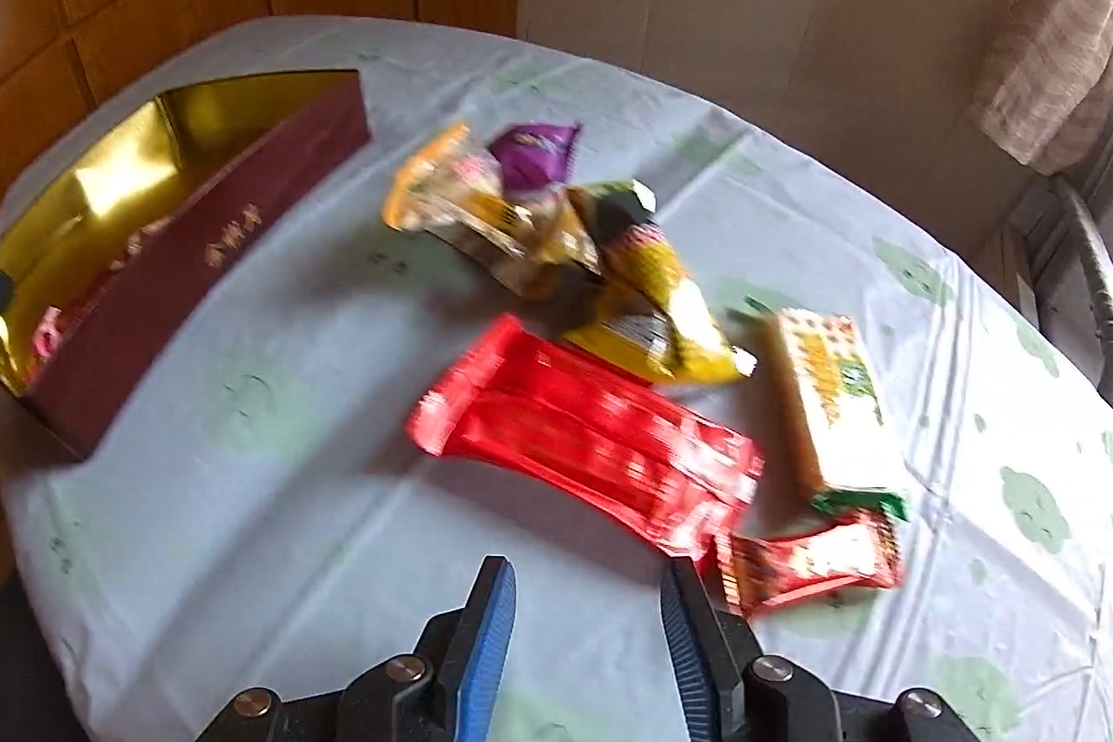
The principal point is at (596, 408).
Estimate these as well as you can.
Input: With the camera at the origin and axes x right, y down, z forward, what are the coordinates of the red sachet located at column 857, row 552 in inches?
Output: 3.9, 1.8, 6.7
Input: where is the red wrapper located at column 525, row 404 relative to the camera? answer as x, y, z in inches, using x right, y down, z forward.
Output: -0.8, -0.4, 7.0
